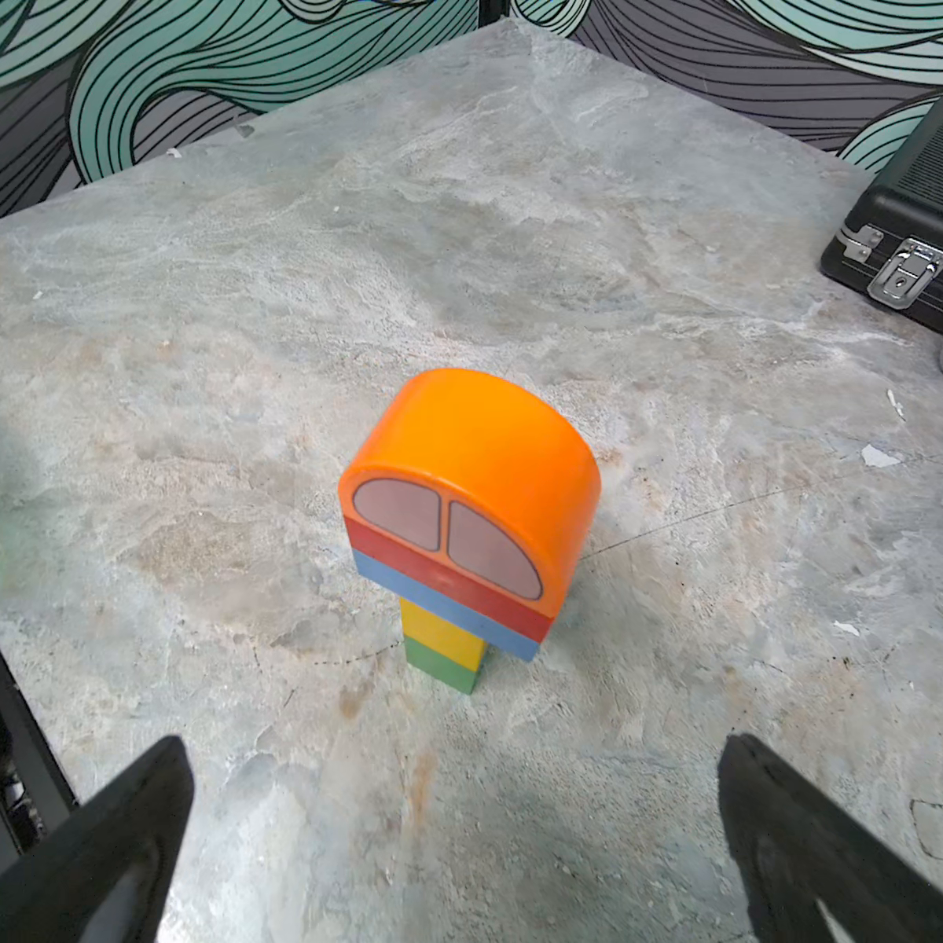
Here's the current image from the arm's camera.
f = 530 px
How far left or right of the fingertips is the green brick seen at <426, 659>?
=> left by 1.0 cm
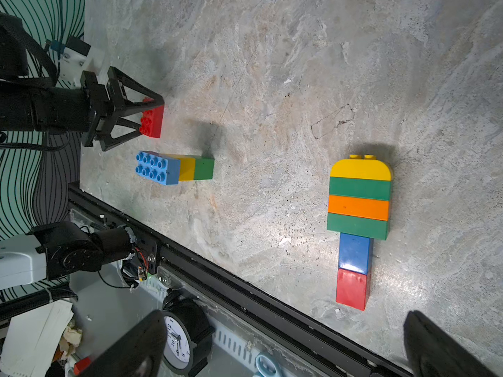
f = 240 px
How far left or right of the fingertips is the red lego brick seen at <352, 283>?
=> right by 7.7 cm
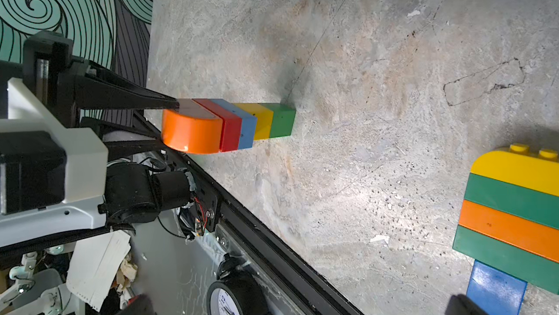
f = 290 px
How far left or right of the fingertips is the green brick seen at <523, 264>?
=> right by 15.2 cm
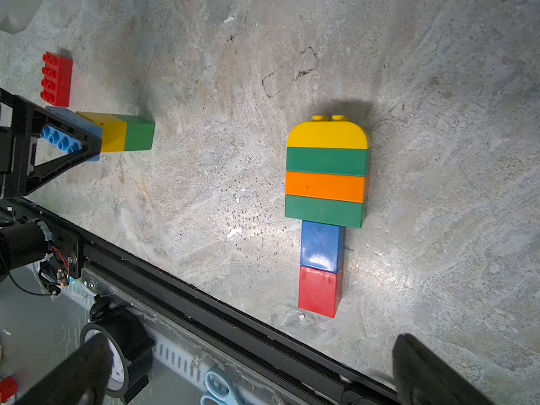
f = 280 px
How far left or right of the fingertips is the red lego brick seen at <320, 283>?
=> right by 6.1 cm
